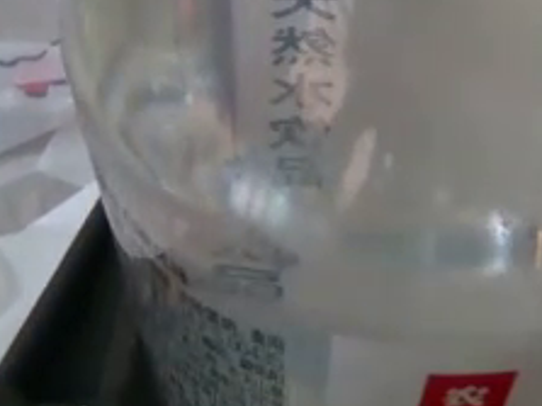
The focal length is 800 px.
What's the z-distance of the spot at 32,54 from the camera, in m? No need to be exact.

roughly 0.36 metres

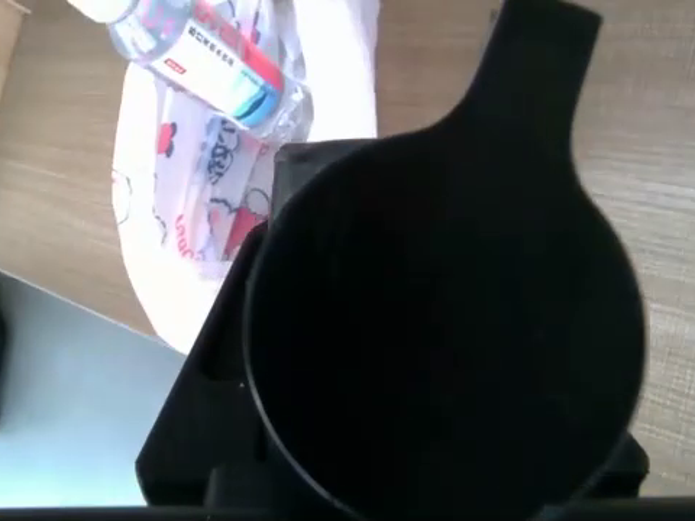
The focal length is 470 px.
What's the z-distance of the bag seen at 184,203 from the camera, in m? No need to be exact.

roughly 0.40 metres

